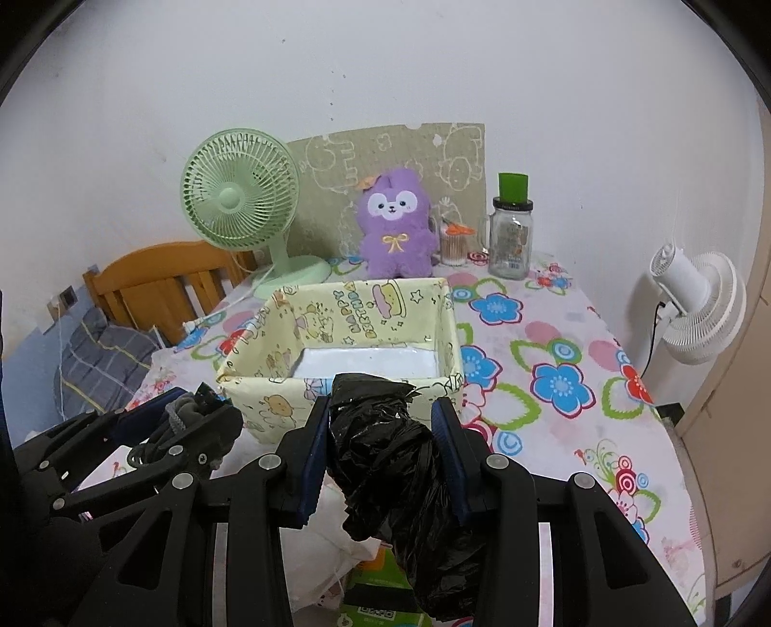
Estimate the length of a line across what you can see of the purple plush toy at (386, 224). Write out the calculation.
Physical size ≈ 12.7 cm
Endpoints: (359, 226), (428, 221)
Size in the image = √((428 - 359)² + (226 - 221)²) = 69 px
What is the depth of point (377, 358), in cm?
34.7
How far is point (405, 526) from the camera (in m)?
0.087
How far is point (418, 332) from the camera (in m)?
0.339
